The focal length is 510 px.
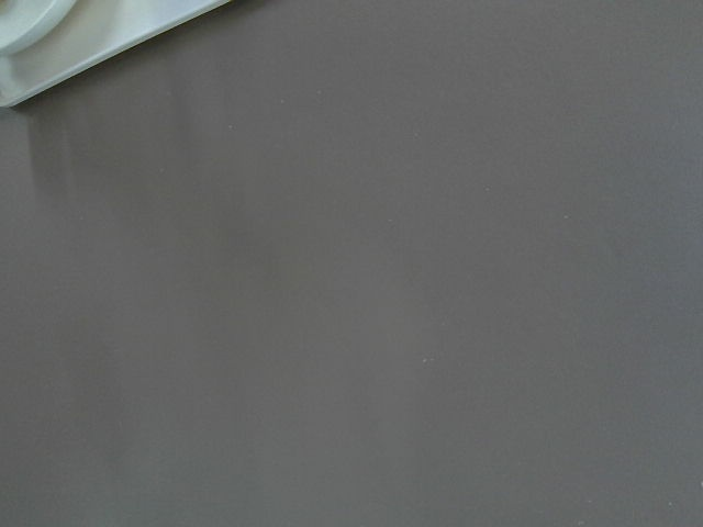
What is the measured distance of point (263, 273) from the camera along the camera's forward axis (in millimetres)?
348

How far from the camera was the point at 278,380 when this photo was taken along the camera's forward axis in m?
0.344

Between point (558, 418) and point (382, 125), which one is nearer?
point (558, 418)

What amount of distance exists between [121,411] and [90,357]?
4.9cm

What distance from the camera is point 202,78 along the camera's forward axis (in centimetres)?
36.1

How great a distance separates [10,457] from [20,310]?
0.125m

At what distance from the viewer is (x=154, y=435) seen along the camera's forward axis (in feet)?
1.234

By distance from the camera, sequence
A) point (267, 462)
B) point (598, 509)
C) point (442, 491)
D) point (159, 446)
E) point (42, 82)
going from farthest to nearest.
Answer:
point (42, 82) → point (159, 446) → point (267, 462) → point (442, 491) → point (598, 509)

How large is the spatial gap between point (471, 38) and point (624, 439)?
24.5 centimetres

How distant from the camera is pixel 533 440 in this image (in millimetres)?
294

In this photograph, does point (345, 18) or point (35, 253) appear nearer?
point (345, 18)

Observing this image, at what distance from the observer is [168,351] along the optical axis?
372 mm

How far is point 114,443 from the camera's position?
1.271ft

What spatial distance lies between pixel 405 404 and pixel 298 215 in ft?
0.461

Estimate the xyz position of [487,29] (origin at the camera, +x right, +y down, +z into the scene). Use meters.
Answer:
(0.079, -0.138, 0.300)

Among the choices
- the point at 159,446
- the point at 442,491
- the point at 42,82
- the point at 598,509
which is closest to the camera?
the point at 598,509

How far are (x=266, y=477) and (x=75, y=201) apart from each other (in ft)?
0.842

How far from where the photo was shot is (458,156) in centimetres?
30.6

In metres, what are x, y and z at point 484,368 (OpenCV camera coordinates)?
(0.079, 0.063, 0.302)

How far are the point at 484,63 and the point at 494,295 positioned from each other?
0.138m

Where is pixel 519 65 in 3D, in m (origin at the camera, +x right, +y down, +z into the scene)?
(0.096, -0.114, 0.295)

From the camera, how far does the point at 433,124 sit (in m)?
0.310

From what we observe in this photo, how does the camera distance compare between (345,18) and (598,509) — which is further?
(345,18)
